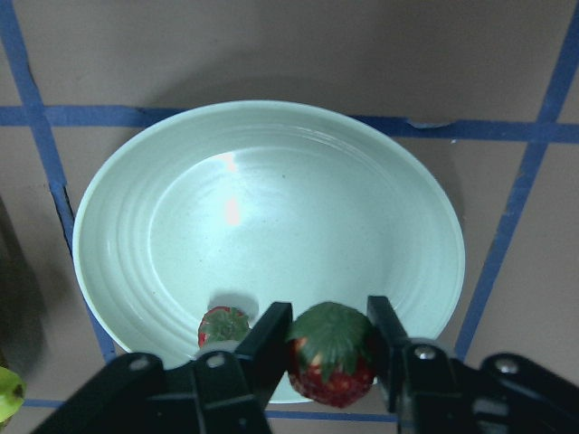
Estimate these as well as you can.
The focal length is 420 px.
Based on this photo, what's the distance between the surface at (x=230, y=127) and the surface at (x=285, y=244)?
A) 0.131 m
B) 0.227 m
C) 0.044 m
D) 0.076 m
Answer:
D
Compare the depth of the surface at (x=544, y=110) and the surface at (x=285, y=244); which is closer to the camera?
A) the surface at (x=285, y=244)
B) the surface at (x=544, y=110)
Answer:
B
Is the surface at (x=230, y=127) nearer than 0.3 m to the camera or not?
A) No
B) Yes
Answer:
B
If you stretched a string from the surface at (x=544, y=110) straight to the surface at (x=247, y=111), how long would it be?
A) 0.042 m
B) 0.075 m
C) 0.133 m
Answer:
C
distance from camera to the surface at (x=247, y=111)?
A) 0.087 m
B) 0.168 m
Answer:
B
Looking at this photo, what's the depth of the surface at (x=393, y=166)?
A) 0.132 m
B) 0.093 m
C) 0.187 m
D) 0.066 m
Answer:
C
